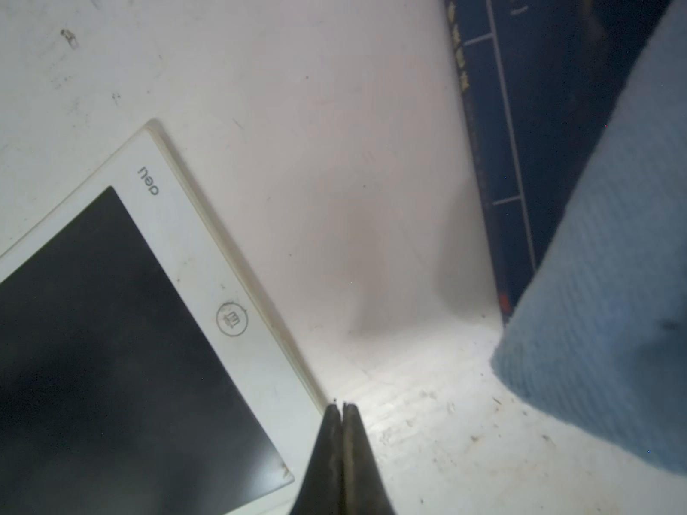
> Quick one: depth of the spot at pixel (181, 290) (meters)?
0.123
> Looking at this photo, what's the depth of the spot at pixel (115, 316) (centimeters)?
12.6
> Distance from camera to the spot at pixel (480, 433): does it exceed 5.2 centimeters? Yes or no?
yes
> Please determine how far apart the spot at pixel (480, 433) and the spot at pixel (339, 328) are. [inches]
2.8
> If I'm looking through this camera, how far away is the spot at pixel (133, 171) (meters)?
0.118
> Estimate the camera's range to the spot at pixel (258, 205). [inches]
4.6
